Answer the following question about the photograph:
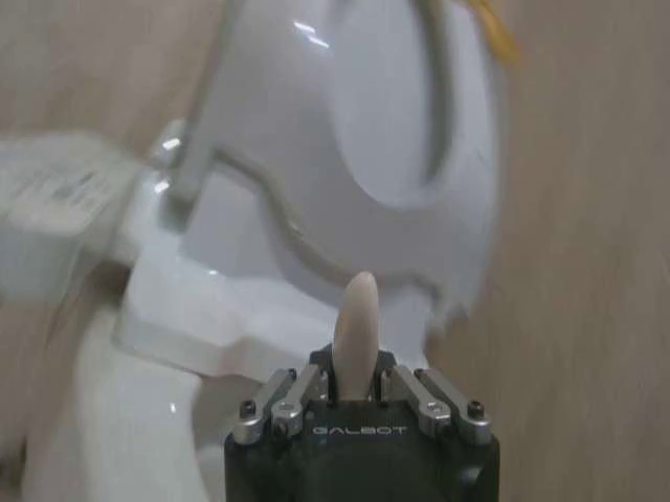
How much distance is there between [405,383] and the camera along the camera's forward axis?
14.6cm

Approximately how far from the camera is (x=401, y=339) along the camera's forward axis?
0.469 metres

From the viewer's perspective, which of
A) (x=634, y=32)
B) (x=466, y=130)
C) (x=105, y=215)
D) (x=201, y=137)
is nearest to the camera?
(x=105, y=215)

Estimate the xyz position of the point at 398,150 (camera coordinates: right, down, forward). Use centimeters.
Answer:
(8.6, -11.1, 48.8)

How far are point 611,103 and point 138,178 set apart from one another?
0.775m

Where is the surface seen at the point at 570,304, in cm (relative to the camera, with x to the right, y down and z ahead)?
(39.4, 6.6, 57.5)

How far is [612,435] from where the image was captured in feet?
1.562

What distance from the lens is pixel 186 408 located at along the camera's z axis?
0.851 feet

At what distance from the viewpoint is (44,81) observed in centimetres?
52.7

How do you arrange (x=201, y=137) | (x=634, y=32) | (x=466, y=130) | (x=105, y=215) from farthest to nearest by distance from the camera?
(x=634, y=32), (x=466, y=130), (x=201, y=137), (x=105, y=215)

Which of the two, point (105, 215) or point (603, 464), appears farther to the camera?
point (603, 464)

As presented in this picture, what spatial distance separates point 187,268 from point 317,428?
9.95 inches

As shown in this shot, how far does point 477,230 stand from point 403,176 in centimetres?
11.6

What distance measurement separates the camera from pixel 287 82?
1.102 feet

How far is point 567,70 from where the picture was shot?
0.723 metres

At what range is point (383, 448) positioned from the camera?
112 millimetres

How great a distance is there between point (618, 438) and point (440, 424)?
1.714ft

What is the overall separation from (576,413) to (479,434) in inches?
20.93

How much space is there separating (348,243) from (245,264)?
11.8 centimetres

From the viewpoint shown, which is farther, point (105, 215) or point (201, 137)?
point (201, 137)

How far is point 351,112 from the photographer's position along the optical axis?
0.445m

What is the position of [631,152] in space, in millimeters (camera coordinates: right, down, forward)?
(496, -128, 572)

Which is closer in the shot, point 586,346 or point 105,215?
point 105,215
